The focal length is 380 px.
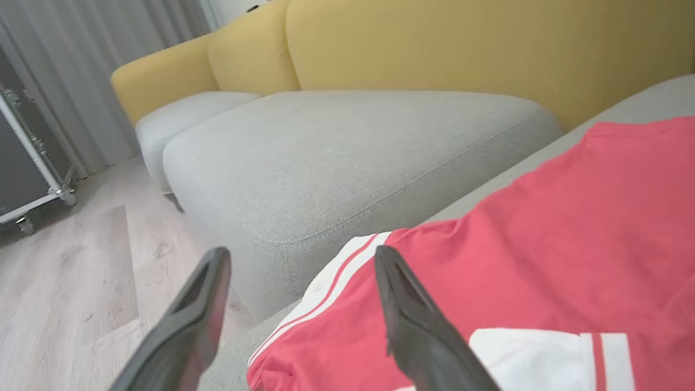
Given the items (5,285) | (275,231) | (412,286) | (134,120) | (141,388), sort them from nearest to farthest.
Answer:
(141,388) < (412,286) < (275,231) < (5,285) < (134,120)

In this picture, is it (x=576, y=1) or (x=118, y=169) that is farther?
(x=118, y=169)

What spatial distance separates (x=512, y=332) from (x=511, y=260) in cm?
5.9

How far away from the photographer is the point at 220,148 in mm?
868

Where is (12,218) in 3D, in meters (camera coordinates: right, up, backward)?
(-1.927, -0.123, -1.926)

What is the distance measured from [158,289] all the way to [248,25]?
122.9cm

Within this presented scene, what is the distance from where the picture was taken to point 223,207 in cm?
62.1

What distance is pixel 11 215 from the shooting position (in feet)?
5.898

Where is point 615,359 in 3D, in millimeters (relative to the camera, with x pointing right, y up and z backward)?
(115, -71, -168)

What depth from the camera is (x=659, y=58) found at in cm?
67.7

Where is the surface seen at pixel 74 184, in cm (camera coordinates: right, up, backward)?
(-205.7, 9.3, -262.5)

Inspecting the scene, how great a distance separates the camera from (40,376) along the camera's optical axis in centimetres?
81.8

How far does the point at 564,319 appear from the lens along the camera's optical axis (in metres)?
0.202

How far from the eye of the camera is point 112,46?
2.818 metres

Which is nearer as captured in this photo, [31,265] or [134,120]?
[31,265]

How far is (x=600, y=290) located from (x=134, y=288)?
1218 mm

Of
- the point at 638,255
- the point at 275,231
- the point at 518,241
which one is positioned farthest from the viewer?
the point at 275,231

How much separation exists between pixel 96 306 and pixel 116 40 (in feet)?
8.463

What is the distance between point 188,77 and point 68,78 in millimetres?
1165

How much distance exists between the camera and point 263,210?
1.748 ft

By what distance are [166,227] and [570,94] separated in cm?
139.6

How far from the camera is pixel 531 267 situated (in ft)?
0.812

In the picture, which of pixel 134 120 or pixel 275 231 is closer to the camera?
pixel 275 231
